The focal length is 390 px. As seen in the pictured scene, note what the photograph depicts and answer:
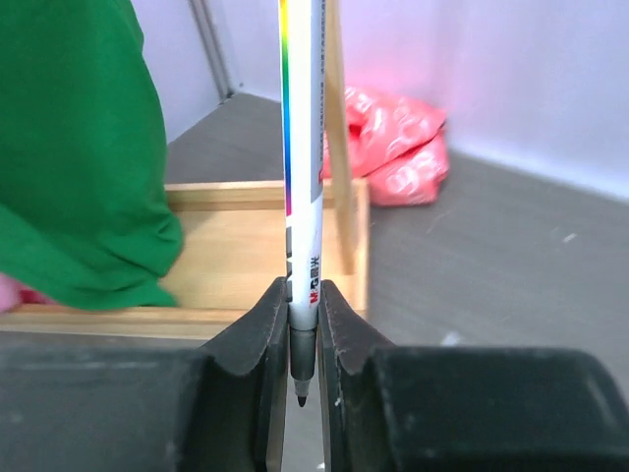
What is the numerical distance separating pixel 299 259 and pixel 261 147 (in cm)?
65.3

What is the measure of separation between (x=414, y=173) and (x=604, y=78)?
25.9 centimetres

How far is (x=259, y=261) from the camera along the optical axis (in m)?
0.545

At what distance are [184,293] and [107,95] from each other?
0.260 metres

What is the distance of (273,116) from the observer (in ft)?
2.608

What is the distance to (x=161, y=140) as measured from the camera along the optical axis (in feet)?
1.553

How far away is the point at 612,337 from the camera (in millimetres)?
416

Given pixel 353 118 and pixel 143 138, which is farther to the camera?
pixel 353 118

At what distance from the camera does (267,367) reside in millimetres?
70

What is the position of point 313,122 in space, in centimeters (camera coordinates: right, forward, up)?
(0.1, 9.3, 2.9)

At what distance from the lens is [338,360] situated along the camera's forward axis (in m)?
0.072

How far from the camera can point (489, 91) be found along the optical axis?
57.8 cm

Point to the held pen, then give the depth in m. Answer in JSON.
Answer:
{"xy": [303, 147], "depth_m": 0.095}

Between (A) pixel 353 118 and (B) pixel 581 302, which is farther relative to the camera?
(A) pixel 353 118

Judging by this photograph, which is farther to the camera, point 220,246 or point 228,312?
point 220,246

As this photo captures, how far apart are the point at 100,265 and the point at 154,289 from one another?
72 millimetres

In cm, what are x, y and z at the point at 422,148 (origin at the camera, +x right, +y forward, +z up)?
(16.6, 56.6, 13.4)

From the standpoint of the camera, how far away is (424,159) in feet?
1.809
